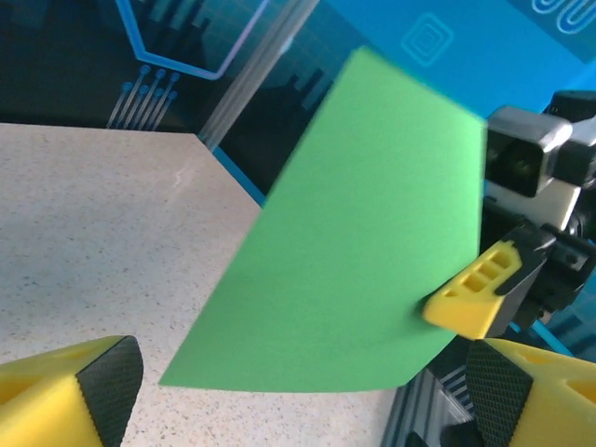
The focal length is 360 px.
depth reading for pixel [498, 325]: 21cm
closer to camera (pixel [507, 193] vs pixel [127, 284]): Pixel [507, 193]
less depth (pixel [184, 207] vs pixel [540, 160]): Pixel [540, 160]
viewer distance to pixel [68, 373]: 7cm
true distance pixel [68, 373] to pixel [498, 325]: 22cm
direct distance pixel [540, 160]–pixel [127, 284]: 45cm
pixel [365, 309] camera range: 18cm
